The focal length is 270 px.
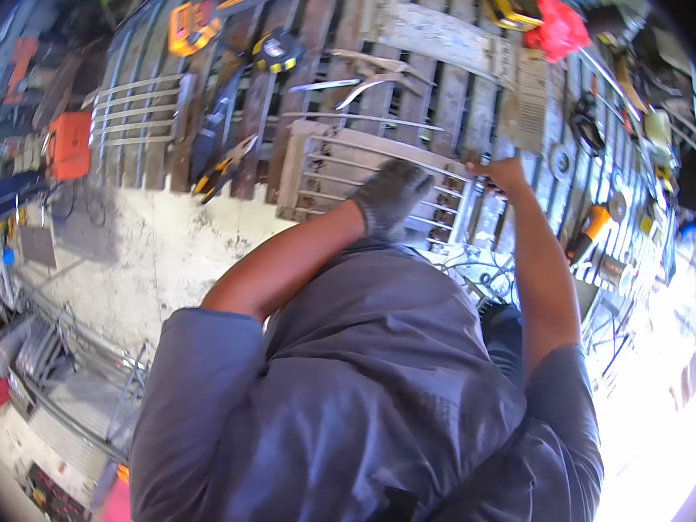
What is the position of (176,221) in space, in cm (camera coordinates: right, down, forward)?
(-102.5, -24.5, 136.4)

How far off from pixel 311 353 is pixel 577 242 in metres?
0.822

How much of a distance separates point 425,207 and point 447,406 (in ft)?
1.374

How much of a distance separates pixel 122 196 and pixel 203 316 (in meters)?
1.685

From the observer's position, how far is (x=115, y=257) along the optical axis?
1.389 meters

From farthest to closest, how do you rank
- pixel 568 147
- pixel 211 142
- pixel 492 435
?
pixel 568 147 → pixel 211 142 → pixel 492 435

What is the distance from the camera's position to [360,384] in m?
0.219

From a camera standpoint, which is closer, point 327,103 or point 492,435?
point 492,435

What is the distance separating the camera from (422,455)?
165 millimetres

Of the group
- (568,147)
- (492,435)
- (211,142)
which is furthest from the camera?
(568,147)

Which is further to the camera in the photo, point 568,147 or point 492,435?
point 568,147

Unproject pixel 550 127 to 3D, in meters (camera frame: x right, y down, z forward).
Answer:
(0.503, -0.331, 0.457)

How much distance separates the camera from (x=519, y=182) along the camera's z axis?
40.5 centimetres

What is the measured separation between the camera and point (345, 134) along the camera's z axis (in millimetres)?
472

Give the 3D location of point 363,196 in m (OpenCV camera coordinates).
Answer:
(0.027, -0.110, 0.452)

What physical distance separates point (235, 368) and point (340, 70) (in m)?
0.512

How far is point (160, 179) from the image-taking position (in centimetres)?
47.0

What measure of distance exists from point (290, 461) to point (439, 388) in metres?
0.145

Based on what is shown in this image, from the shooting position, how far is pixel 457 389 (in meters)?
0.223

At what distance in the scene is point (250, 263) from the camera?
0.340 meters

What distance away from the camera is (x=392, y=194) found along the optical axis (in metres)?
0.451

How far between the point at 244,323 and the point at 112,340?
257.5cm
